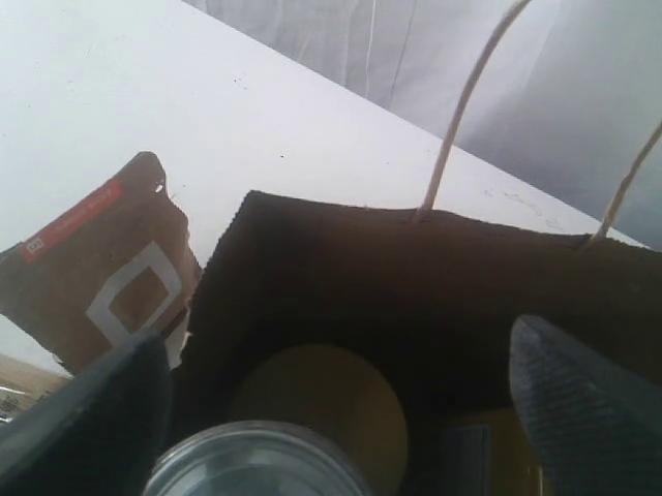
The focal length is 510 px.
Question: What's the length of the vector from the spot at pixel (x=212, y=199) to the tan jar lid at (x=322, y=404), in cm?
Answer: ~31.9 cm

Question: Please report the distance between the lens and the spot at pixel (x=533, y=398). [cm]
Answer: Maybe 10.6 cm.

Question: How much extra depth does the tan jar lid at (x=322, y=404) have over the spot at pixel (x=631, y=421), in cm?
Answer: Estimated 18.3 cm.

